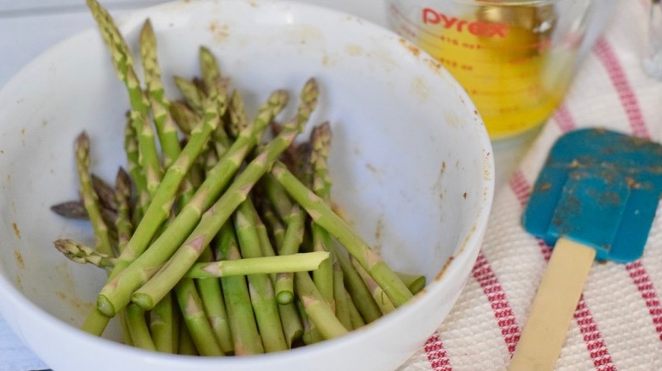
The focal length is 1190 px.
Query: How far back from the lens is the green asparagus stalk at <208, 266>? Give it in millimetres.
Result: Looks like 653mm.
Query: Give the depth of the asparagus at <225, 206> relative to the camera. Give it in millimetres.
Result: About 679mm from the camera.
Query: I want to know how far the asparagus at <225, 206> is from the green asparagus stalk at <208, 266>. Give it in millimetres.
Result: Roughly 42mm in a straight line.
Query: For this image, determine the depth of the spot at pixel <32, 24>. Give it in millimetres.
Result: 877mm or so.
Query: The spot at pixel <44, 196> is how far from the spot at pixel <359, 199>? Give it in millimetres.
Result: The distance is about 203mm.
Query: Can you tell how far the spot at pixel <44, 196> is from the camera? Give it in millimetres.
Result: Close to 717mm.
Query: I'd like the distance from the camera to the spot at pixel <277, 187>. Give it in millimetres.
Result: Somewhere near 738mm.
Query: Estimate, in the real 3D scene, the distance from the spot at pixel <277, 187> to the spot at pixel <32, 24>. Give it in millimetres.
Result: Close to 261mm.
